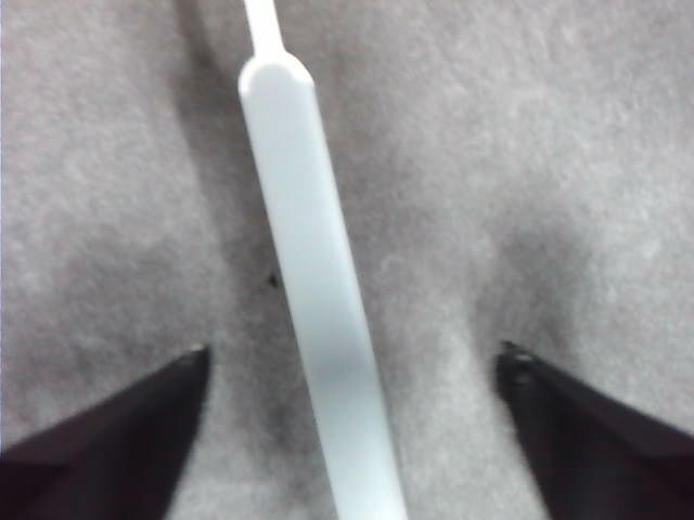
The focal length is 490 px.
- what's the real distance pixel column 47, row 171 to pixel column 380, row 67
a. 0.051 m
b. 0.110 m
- b
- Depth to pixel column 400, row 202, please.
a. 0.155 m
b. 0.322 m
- a
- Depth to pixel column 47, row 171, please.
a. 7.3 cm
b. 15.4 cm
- b
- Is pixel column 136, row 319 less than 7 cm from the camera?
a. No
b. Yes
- a
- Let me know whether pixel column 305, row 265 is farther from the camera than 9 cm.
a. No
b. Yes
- b
